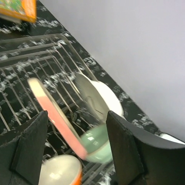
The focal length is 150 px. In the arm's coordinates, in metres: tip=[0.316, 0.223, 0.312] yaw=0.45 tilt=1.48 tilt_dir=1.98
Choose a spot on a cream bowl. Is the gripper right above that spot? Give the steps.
Cream bowl: at (59, 172)
Spot straight below the gripper: (28, 163)
Offset right in the picture ≈ 0.063 m
Offset up in the picture ≈ -0.024 m
Picture right, in the arm's axes = (cos(yaw), sin(yaw)) = (cos(0.45), sin(0.45)) = (0.900, 0.435)
Picture up, in the arm's axes = (-sin(yaw), cos(yaw)) = (-0.435, 0.900)
Move = offset right · picture right + offset up · picture up = 0.063 · (0.900, 0.435) + (-0.024) · (-0.435, 0.900) = (0.067, 0.006) m
Goal = tip + move = (0.316, 0.223) + (0.067, 0.006) = (0.383, 0.229) m
Length of the move = √(0.067² + 0.006²) = 0.067 m
Lined up (within 0.02 m)? 0.067 ≥ 0.02, so no
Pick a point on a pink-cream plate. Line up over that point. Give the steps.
Pink-cream plate: at (55, 116)
Spot straight below the gripper: (28, 163)
Offset right in the picture ≈ 0.007 m
Offset up in the picture ≈ 0.044 m
Picture right, in the arm's axes = (cos(yaw), sin(yaw)) = (cos(0.45), sin(0.45)) = (0.900, 0.435)
Picture up, in the arm's axes = (-sin(yaw), cos(yaw)) = (-0.435, 0.900)
Move = offset right · picture right + offset up · picture up = 0.007 · (0.900, 0.435) + 0.044 · (-0.435, 0.900) = (-0.013, 0.043) m
Goal = tip + move = (0.316, 0.223) + (-0.013, 0.043) = (0.303, 0.266) m
Length of the move = √((-0.013)² + 0.043²) = 0.045 m
Lined up already (within 0.02 m)? 0.045 ≥ 0.02, so no
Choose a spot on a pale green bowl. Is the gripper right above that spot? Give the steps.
Pale green bowl: at (99, 143)
Spot straight below the gripper: (28, 163)
Offset right in the picture ≈ 0.161 m
Offset up in the picture ≈ 0.046 m
Picture right, in the arm's axes = (cos(yaw), sin(yaw)) = (cos(0.45), sin(0.45)) = (0.900, 0.435)
Picture up, in the arm's axes = (-sin(yaw), cos(yaw)) = (-0.435, 0.900)
Move = offset right · picture right + offset up · picture up = 0.161 · (0.900, 0.435) + 0.046 · (-0.435, 0.900) = (0.125, 0.111) m
Goal = tip + move = (0.316, 0.223) + (0.125, 0.111) = (0.441, 0.334) m
Length of the move = √(0.125² + 0.111²) = 0.167 m
Lined up (within 0.02 m)? 0.167 ≥ 0.02, so no
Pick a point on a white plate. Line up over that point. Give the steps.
White plate: at (102, 98)
Spot straight below the gripper: (28, 163)
Offset right in the picture ≈ 0.107 m
Offset up in the picture ≈ 0.108 m
Picture right, in the arm's axes = (cos(yaw), sin(yaw)) = (cos(0.45), sin(0.45)) = (0.900, 0.435)
Picture up, in the arm's axes = (-sin(yaw), cos(yaw)) = (-0.435, 0.900)
Move = offset right · picture right + offset up · picture up = 0.107 · (0.900, 0.435) + 0.108 · (-0.435, 0.900) = (0.049, 0.144) m
Goal = tip + move = (0.316, 0.223) + (0.049, 0.144) = (0.365, 0.367) m
Length of the move = √(0.049² + 0.144²) = 0.152 m
Lined up already (within 0.02 m)? 0.152 ≥ 0.02, so no
